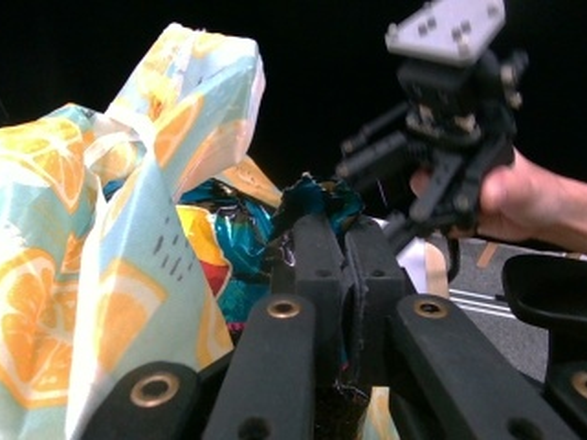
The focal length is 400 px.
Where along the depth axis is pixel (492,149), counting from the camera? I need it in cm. Roughly 22.4 centimetres from the viewpoint.
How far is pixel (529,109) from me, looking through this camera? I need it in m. About 1.043 metres from the camera.
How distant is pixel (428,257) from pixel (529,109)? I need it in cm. The distance is about 86.0 centimetres.
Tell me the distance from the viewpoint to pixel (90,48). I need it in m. About 1.180 metres from the camera.
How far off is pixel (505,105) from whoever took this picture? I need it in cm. 22.5 centimetres, roughly.
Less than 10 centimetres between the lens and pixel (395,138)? no
